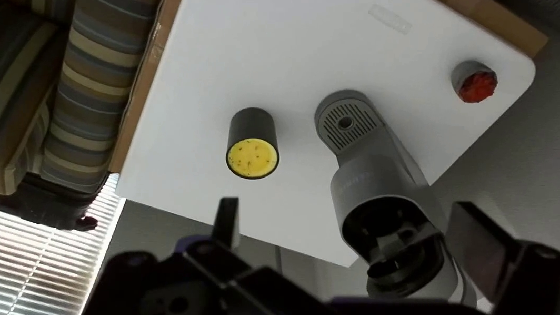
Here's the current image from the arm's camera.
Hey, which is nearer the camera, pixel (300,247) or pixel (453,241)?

Pixel (453,241).

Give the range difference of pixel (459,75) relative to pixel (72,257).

Approximately -47.6 centimetres.

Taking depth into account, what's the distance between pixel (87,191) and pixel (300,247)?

Approximately 52.4 centimetres.

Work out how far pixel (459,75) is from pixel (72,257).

Approximately 113.5 centimetres.

